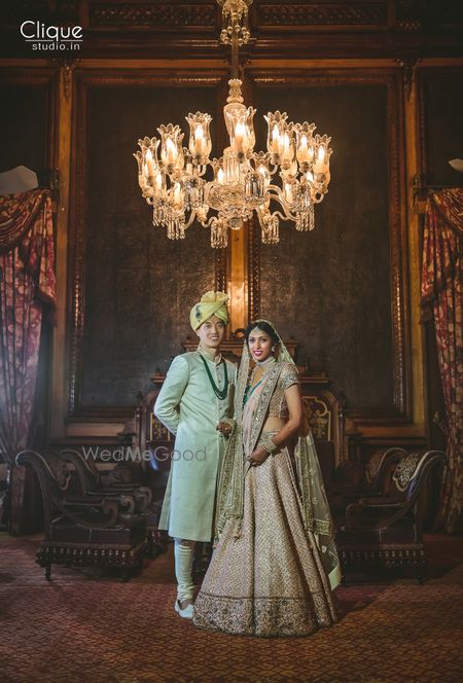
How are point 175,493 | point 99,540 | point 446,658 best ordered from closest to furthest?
1. point 446,658
2. point 175,493
3. point 99,540

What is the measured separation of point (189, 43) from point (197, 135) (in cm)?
298

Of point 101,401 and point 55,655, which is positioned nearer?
point 55,655

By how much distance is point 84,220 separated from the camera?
6.68m

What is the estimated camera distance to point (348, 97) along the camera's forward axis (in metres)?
6.85

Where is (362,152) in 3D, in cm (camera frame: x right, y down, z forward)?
(135, -194, 676)

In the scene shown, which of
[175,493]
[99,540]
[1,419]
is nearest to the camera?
[175,493]

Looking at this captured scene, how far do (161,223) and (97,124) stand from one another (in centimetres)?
240

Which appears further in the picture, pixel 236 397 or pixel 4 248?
pixel 4 248

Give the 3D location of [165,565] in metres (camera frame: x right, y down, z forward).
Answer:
(-0.47, 1.58, 4.66)

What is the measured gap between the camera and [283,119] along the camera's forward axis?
14.2 feet

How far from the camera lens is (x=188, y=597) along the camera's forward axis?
11.1 ft

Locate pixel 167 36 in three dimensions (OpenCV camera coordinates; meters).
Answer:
(-0.66, -3.13, 6.75)

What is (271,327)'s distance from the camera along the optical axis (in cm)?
331

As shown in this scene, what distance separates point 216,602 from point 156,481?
276 cm

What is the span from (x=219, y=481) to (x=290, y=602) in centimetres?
68

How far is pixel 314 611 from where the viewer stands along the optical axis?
3119mm

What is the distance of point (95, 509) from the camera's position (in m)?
4.79

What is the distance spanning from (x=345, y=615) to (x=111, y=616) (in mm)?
1207

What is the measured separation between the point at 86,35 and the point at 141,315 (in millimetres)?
2961

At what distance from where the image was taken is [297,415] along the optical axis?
3205mm

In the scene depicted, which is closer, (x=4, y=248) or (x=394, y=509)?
(x=394, y=509)

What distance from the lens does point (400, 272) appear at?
6535 mm
